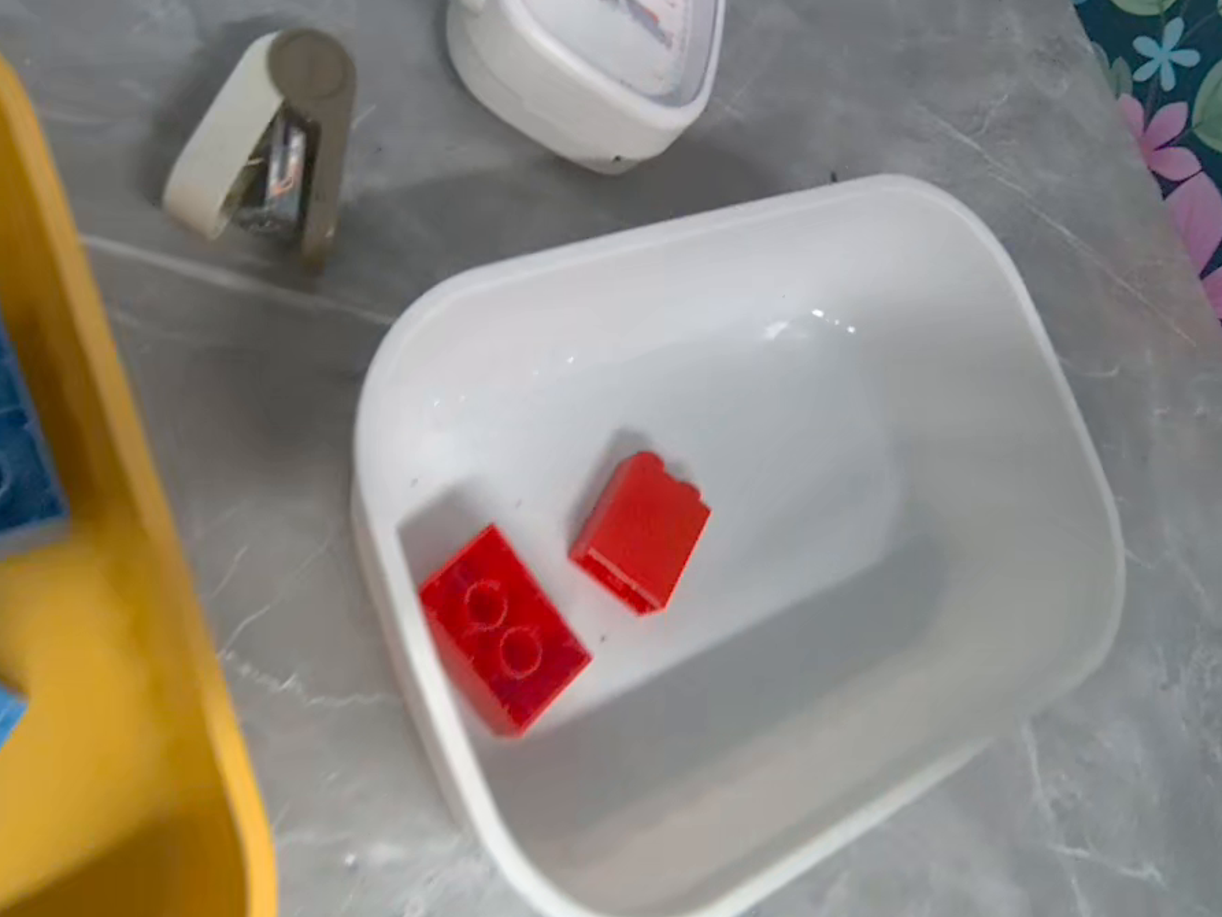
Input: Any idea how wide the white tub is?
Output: 16.5 cm
